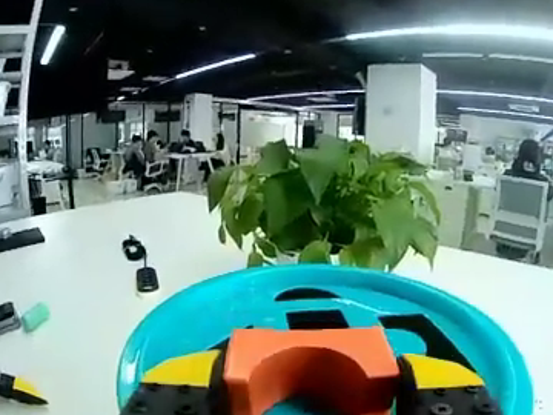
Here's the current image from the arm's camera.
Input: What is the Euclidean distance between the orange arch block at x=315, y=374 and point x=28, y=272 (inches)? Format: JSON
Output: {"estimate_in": 32.9}
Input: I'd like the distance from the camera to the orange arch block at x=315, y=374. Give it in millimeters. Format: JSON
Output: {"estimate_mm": 107}
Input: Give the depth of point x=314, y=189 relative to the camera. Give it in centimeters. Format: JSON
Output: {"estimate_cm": 38.7}
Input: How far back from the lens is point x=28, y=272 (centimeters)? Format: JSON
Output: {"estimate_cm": 62.8}
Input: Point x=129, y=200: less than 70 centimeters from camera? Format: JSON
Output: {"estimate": false}
